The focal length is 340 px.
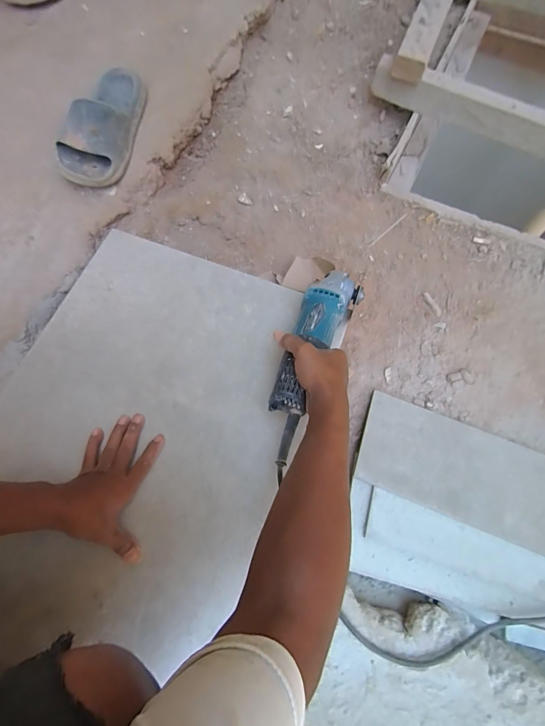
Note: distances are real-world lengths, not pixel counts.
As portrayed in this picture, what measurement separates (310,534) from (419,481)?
295mm

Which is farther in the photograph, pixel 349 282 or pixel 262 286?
pixel 262 286

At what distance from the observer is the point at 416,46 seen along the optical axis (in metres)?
0.598

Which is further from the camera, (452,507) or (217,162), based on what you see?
(217,162)

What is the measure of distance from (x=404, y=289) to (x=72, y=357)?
580mm

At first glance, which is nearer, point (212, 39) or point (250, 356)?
point (250, 356)

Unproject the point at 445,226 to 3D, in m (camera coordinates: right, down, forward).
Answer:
(0.341, -0.270, 0.671)

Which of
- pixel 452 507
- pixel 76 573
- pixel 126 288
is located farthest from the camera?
pixel 126 288

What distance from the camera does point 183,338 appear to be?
54.3cm

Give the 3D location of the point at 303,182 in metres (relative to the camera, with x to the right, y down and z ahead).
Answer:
(0.063, -0.364, 0.685)

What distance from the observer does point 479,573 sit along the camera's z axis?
462 millimetres

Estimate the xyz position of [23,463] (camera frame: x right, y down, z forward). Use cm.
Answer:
(-33.9, 13.7, 46.3)

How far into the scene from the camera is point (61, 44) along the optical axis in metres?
0.734

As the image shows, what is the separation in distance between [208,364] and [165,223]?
31.7 cm

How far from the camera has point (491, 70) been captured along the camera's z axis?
1037 millimetres

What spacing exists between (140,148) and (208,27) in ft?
1.111

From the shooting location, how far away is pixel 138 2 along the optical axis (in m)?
0.754

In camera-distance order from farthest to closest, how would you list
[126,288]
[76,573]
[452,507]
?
[126,288], [452,507], [76,573]

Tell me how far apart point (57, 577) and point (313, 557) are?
0.358m

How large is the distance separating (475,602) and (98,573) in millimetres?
493

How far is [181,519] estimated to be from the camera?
0.454 metres

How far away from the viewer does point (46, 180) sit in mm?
613

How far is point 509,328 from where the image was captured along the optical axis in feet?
2.020
